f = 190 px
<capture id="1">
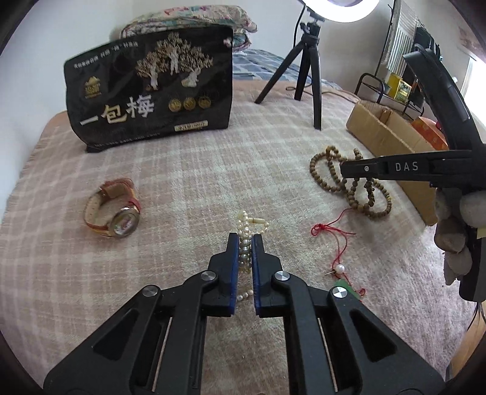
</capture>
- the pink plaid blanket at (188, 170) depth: 20 centimetres.
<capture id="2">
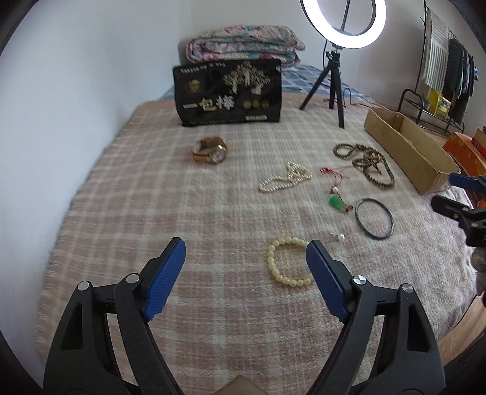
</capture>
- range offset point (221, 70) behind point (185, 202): 9 centimetres.
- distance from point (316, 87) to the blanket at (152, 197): 47 centimetres.
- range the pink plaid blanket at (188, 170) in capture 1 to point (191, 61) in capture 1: 14 centimetres.
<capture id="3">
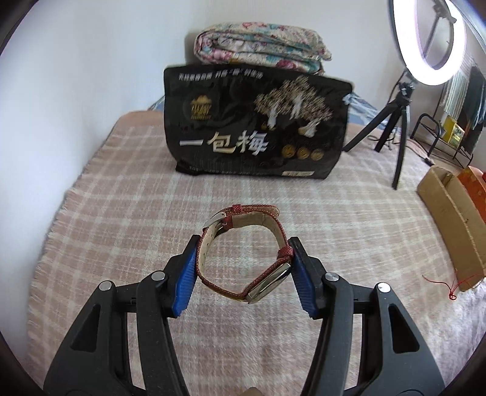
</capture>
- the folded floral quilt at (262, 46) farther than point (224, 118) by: 54 centimetres.
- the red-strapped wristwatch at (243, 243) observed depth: 19 centimetres.
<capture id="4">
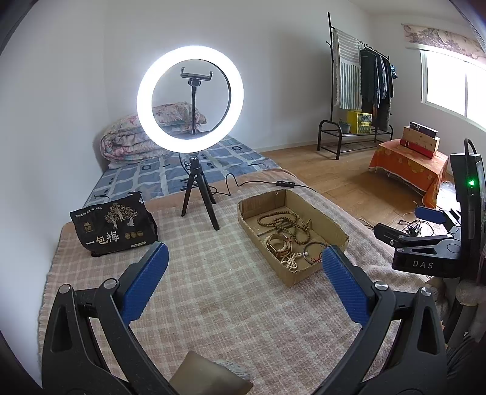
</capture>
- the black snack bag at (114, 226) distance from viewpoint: 40 centimetres.
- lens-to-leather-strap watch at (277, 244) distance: 44 centimetres.
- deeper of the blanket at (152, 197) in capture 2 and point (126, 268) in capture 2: The blanket at (152, 197) in capture 2.
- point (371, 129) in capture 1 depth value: 25 centimetres.
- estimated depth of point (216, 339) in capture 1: 10 centimetres.
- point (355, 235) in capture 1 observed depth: 16 centimetres.
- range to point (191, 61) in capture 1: 19 centimetres.
